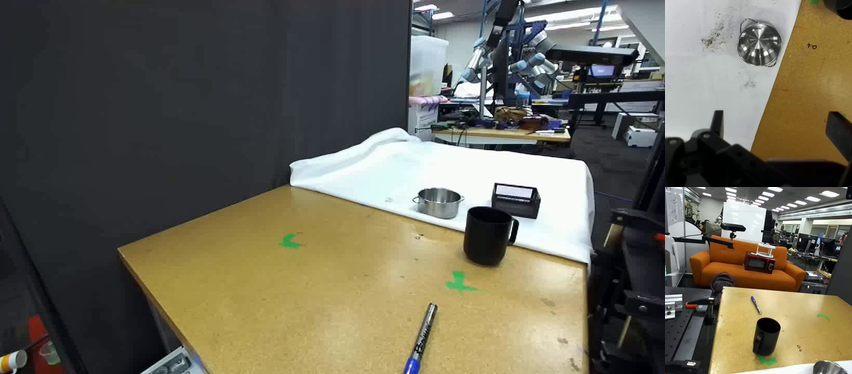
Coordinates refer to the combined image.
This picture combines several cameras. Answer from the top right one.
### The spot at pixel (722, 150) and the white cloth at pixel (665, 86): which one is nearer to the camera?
the spot at pixel (722, 150)

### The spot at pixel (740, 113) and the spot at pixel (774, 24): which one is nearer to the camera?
the spot at pixel (774, 24)

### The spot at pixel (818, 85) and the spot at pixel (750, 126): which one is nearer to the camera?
the spot at pixel (818, 85)

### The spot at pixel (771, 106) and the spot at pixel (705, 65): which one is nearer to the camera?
the spot at pixel (705, 65)

